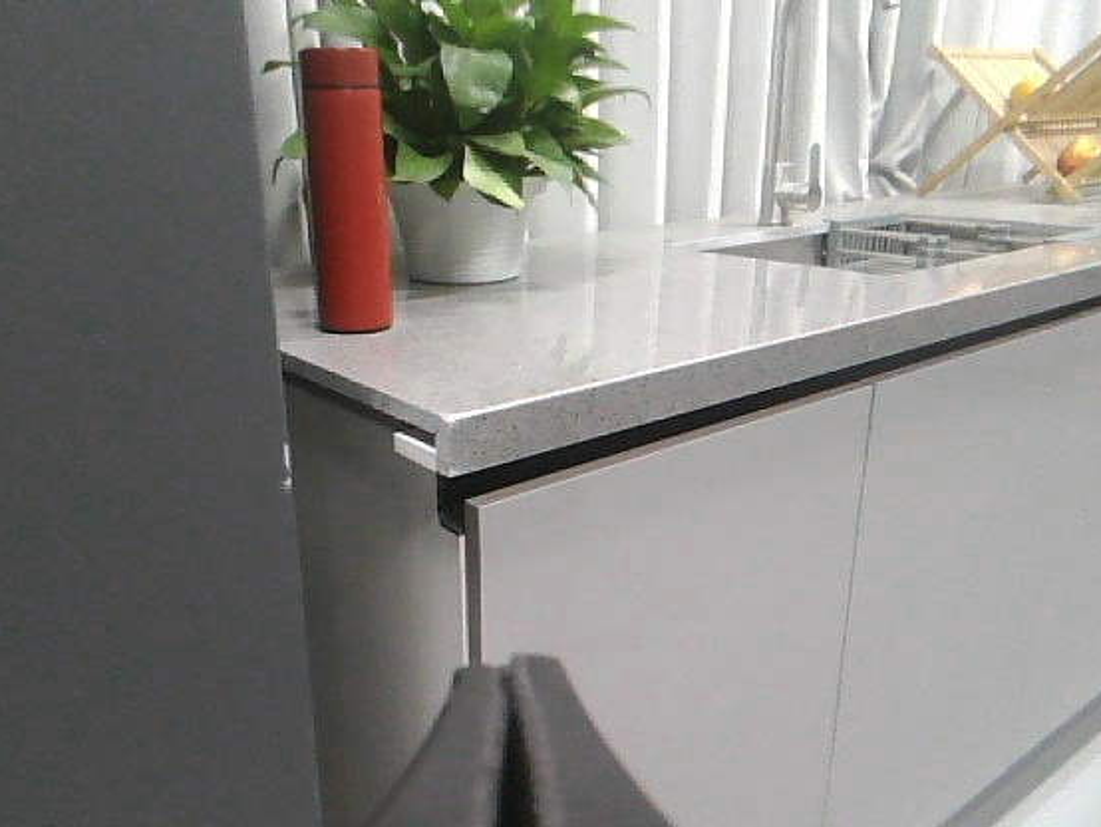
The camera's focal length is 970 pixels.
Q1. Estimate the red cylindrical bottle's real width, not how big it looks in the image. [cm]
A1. I'd put it at 6.5 centimeters.

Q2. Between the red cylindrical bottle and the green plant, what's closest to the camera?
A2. Looks like the red cylindrical bottle.

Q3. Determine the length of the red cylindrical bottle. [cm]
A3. close to 22.9 centimeters

